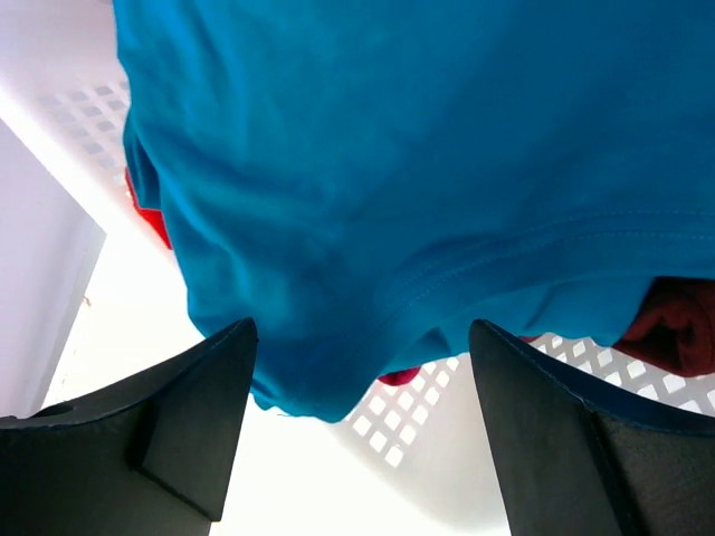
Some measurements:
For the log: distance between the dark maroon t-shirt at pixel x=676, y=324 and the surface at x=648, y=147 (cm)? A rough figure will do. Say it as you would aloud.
six centimetres
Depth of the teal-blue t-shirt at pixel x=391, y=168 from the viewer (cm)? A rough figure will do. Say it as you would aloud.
fourteen centimetres
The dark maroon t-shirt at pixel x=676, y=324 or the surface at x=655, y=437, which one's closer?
the surface at x=655, y=437
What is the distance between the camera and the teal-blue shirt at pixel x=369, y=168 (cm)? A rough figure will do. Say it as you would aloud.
fourteen centimetres
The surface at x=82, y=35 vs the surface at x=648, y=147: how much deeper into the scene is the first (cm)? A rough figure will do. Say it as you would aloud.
nine centimetres
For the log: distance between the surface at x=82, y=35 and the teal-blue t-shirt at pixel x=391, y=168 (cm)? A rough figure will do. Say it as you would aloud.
nineteen centimetres
